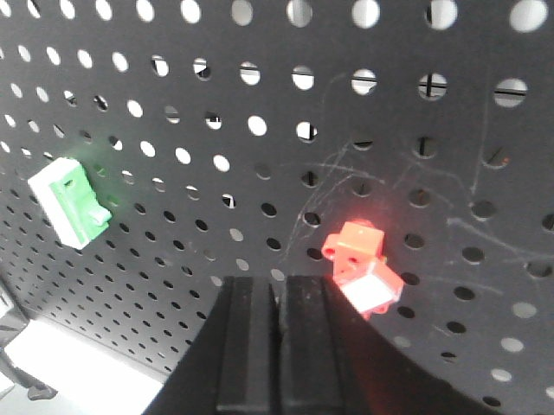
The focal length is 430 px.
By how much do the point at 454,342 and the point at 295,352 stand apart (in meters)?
0.100

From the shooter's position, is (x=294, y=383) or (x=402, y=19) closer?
(x=294, y=383)

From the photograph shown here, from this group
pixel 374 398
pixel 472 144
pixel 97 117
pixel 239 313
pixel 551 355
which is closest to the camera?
pixel 374 398

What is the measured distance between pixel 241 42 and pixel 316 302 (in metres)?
0.079

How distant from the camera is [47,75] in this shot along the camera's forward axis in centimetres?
17.5

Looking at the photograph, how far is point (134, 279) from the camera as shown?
23.6cm

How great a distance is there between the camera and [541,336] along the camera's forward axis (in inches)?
5.29

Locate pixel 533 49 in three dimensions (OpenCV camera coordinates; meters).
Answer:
(0.057, -0.032, 0.096)

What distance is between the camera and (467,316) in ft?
0.472

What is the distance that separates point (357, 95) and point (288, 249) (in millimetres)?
69

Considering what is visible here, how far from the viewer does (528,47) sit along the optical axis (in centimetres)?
9.7

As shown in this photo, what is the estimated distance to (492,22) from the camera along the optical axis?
0.097 metres

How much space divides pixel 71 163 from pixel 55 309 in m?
0.187

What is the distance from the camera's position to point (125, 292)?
251 mm

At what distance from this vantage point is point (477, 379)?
0.157 metres

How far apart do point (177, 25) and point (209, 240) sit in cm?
8.9

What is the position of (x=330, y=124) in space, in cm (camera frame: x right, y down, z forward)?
(1.6, -2.1, 12.9)

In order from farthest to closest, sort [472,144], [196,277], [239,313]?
[196,277]
[472,144]
[239,313]

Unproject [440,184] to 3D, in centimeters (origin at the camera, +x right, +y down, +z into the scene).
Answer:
(4.7, -0.3, 12.4)

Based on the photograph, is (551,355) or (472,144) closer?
(472,144)

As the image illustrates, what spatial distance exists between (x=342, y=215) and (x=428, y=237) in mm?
28

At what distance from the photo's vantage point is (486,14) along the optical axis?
0.097m

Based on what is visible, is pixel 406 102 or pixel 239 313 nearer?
pixel 239 313
